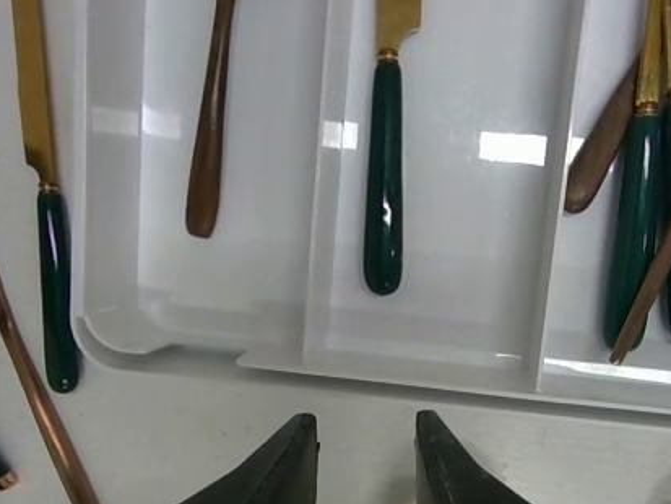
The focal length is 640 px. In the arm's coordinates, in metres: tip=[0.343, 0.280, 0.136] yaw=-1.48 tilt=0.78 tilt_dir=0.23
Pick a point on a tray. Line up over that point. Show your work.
Tray: at (436, 368)
Where the gripper would land: (407, 368)
Gap right in the image: about 0.010 m
Gap up in the image: about 0.000 m
Image right, in the arm's axes = (cos(yaw), sin(yaw)) = (cos(-1.48), sin(-1.48)) = (0.091, -0.996)
Image up, in the arm's axes = (-sin(yaw), cos(yaw)) = (0.996, 0.091)
Move = gap right * image right + gap up * image up = 0.010 * (0.091, -0.996) + 0.000 * (0.996, 0.091) = (0.001, -0.010) m
Goal = tip + move = (0.343, 0.280) + (0.001, -0.010) = (0.344, 0.270) m
Distance to move = sqrt(0.001^2 + (-0.010)^2) = 0.010 m
Already lined up (within 0.02 m)? 0.010 < 0.02, so yes
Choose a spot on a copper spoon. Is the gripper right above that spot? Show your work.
Copper spoon: at (212, 111)
Where the gripper would land: (407, 368)
Gap right in the image: about -0.073 m
Gap up in the image: about 0.096 m
Image right, in the arm's axes = (cos(yaw), sin(yaw)) = (cos(-1.48), sin(-1.48)) = (0.091, -0.996)
Image up, in the arm's axes = (-sin(yaw), cos(yaw)) = (0.996, 0.091)
Move = gap right * image right + gap up * image up = -0.073 * (0.091, -0.996) + 0.096 * (0.996, 0.091) = (0.089, 0.081) m
Goal = tip + move = (0.343, 0.280) + (0.089, 0.081) = (0.432, 0.361) m
Distance to move = sqrt(0.089^2 + 0.081^2) = 0.120 m
Lined up (within 0.02 m)? 0.120 >= 0.02, so no
